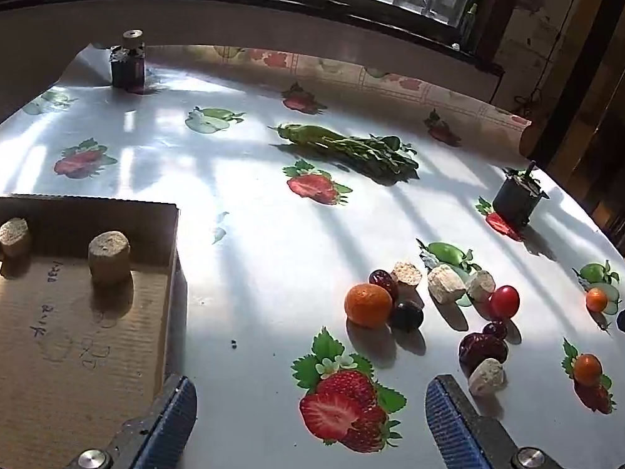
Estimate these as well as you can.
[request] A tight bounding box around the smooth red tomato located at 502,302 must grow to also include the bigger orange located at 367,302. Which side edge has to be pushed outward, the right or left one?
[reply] left
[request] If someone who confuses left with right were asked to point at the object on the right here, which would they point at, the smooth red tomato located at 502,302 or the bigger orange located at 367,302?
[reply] the bigger orange
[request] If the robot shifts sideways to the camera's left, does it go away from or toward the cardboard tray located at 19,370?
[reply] toward
